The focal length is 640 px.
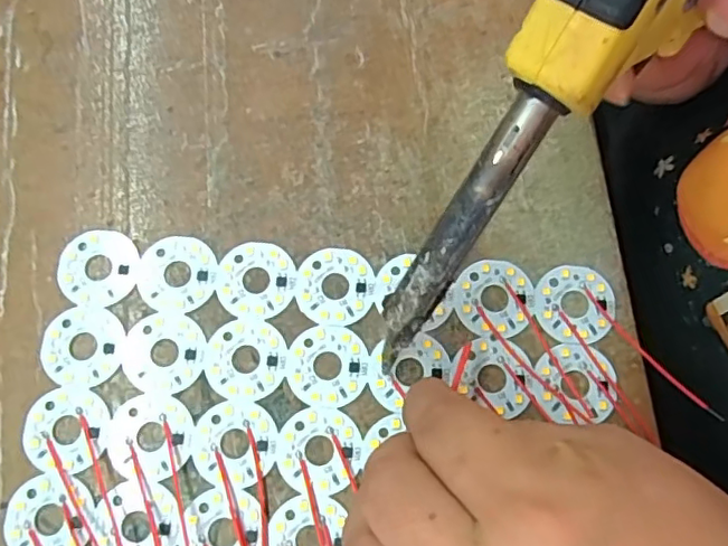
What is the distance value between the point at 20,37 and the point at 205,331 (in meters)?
0.155

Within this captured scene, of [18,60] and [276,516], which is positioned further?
[18,60]

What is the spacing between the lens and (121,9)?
11.03 inches

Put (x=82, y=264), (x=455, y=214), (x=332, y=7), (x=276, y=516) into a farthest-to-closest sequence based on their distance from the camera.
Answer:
(x=332, y=7) > (x=82, y=264) > (x=276, y=516) > (x=455, y=214)

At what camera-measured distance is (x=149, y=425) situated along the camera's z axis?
234mm

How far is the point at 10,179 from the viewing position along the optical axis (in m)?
0.261

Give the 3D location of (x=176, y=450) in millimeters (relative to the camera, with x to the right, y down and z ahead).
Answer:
(-68, 64, 231)

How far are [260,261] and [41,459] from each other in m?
0.106

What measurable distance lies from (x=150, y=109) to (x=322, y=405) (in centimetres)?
14.2

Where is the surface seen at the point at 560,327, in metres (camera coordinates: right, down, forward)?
(0.075, 0.021, 0.241)

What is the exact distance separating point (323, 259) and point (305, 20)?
111 mm

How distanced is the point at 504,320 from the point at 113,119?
0.590 ft

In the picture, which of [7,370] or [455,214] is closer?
[455,214]

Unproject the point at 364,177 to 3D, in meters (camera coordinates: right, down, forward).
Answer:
(0.000, -0.039, 0.260)

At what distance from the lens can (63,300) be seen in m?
0.247

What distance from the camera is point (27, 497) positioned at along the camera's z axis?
0.227 metres

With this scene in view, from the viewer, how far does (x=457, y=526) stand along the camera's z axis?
15.5cm

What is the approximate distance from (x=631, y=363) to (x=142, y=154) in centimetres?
20.9

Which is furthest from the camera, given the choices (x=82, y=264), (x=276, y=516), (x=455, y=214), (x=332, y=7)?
(x=332, y=7)

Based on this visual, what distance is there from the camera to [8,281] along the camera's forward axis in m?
0.250

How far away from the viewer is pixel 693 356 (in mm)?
256

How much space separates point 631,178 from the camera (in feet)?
0.912
